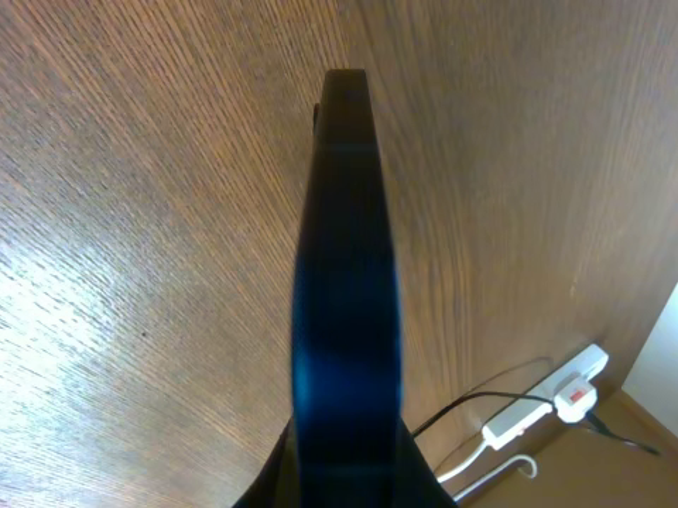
Q: Check whether the distance from the camera to the phone at <348, 268> is below 100 mm. True or false?
A: True
Q: From the camera, how far is the spot at <232, 459> in millimeters? Digits only.
A: 341
Q: Looking at this photo, what's the depth of the spot at <664, 209> in millimeters? Digits only.
A: 469
Q: Find the distance between the spot at <235, 373> and the camera. Use millimeters. Digits only.
A: 280
Q: i need the depth for the spot at <531, 369>
Use millimeters. Digits only.
A: 569
Q: Estimate the camera's range to the spot at <434, 167>. Use millimeters. Digits only.
A: 256
Q: Estimate the camera's range to the spot at <608, 442>. Use millimeters. Digits only.
A: 941
Q: Range to the spot at <106, 93> in millimeters? Digits only.
A: 155
